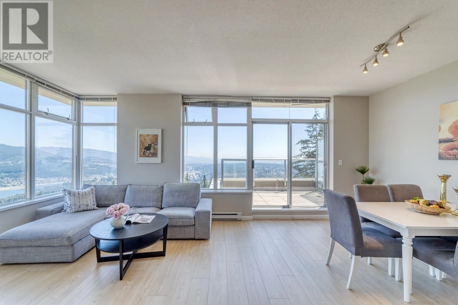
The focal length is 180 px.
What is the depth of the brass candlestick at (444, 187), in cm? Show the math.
Endpoints: (444, 174), (443, 200)
True size ≈ 30.2 cm
Size in pixels = √((444 − 443)² + (200 − 174)²) = 26 px
Distance from the camera = focal length × true size / size in pixels = 180 × 30.2 / 26 = 209.1 cm
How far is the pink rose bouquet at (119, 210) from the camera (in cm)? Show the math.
Endpoints: (106, 215), (128, 205)
True size ≈ 30.9 cm
Size in pixels = √((128 − 106)² + (215 − 205)²) = 24 px
Distance from the camera = focal length × true size / size in pixels = 180 × 30.9 / 24 = 231.8 cm
